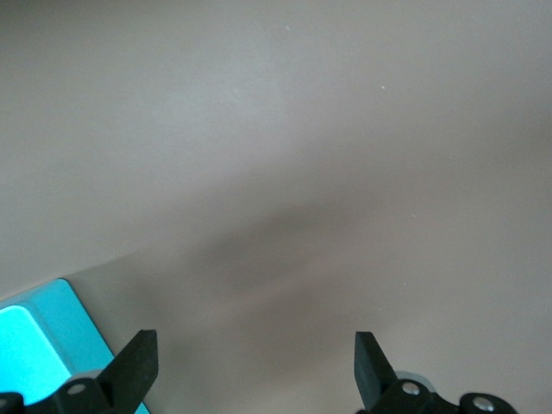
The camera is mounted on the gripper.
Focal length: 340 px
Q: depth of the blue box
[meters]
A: around 0.397 m
